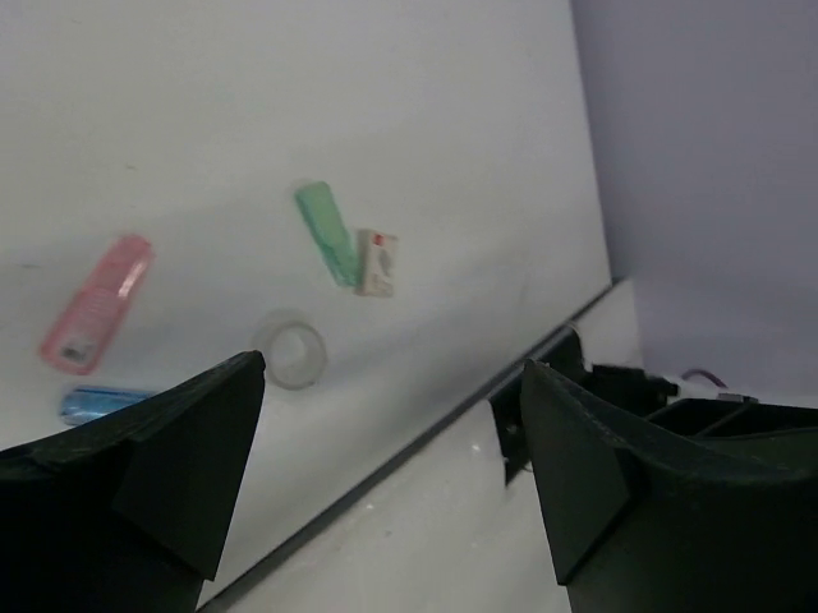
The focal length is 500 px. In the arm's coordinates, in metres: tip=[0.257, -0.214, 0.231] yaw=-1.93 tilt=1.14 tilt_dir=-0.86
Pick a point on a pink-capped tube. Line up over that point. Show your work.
Pink-capped tube: pixel (78, 339)
Spot straight below the gripper: (142, 346)
Offset right in the picture ~ -0.035 m
Offset up in the picture ~ 0.005 m
Picture right, in the arm's axes = (cos(yaw), sin(yaw)) = (cos(-1.93), sin(-1.93)) = (-0.352, -0.936)
Picture up, in the arm's axes = (-sin(yaw), cos(yaw)) = (0.936, -0.352)
Move = offset right * picture right + offset up * picture up = -0.035 * (-0.352, -0.936) + 0.005 * (0.936, -0.352) = (0.017, 0.031) m
New position = tip + move = (0.257, -0.214) + (0.017, 0.031) = (0.274, -0.183) m
Length of the move = sqrt(0.017**2 + 0.031**2) = 0.035 m
Already lined up (within 0.02 m)? 0.035 >= 0.02, so no
